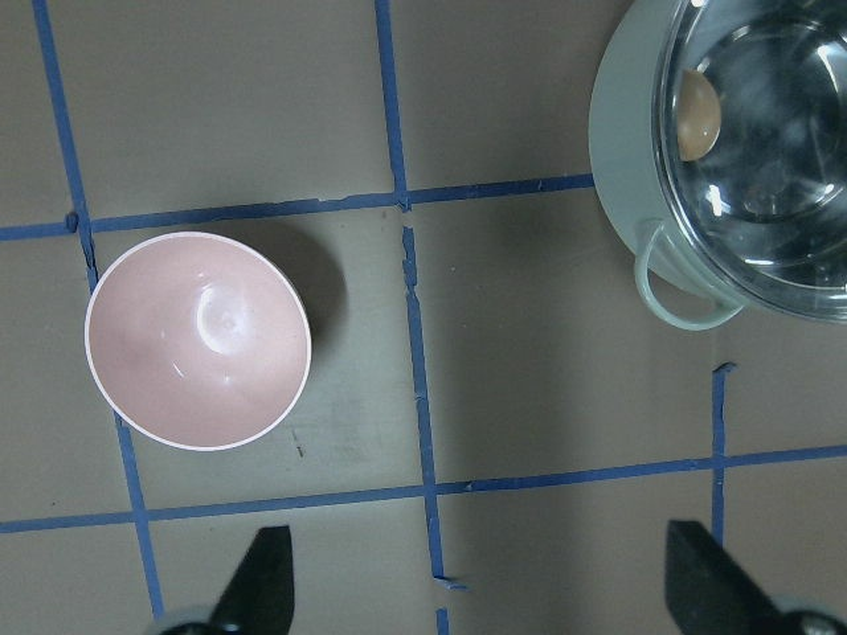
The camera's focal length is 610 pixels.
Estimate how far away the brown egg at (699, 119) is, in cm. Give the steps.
True size ≈ 5.3 cm
Edge pixels: (699, 73), (699, 158)
Size in pixels = 158 − 73 = 85 px
Depth = focal length × true size ÷ size in pixels = 610 × 5.3 ÷ 85 = 38.0 cm
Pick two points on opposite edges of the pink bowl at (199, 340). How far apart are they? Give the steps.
True size ≈ 14.7 cm
Edge pixels: (95, 290), (300, 392)
Size in pixels = √((300 − 95)² + (392 − 290)²) = 229 px
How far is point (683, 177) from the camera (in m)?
0.332
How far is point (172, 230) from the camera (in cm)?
45.7
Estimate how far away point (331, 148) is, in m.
0.448
